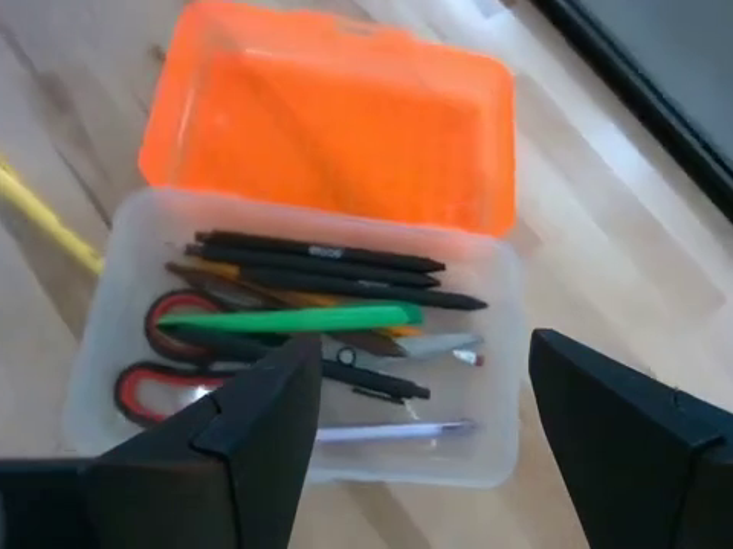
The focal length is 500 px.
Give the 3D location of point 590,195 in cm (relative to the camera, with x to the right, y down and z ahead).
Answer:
(16.0, -5.6, 34.6)

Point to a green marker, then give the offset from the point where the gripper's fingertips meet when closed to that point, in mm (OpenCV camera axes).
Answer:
(287, 317), offset (-58, 5, 160)

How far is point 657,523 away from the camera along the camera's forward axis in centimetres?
6.6

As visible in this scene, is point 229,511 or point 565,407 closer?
point 229,511

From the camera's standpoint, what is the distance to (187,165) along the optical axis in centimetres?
30.5

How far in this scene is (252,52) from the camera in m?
0.334

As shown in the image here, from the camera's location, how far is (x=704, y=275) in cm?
33.9

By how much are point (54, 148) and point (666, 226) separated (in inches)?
15.94

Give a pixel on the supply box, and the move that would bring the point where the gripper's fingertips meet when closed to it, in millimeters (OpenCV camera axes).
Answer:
(432, 455), offset (21, 82, 166)

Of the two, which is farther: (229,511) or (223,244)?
(223,244)

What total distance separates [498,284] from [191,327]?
180 mm

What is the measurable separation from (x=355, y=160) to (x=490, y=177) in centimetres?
9.1

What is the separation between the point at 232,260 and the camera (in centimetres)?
27.6

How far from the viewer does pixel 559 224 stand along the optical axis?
33.5 cm

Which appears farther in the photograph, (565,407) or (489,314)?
(489,314)

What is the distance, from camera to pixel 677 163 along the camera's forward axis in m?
0.367

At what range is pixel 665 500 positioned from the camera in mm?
64

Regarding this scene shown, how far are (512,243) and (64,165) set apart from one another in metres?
0.277

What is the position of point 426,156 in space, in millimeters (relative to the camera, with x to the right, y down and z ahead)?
(41, -80, 334)
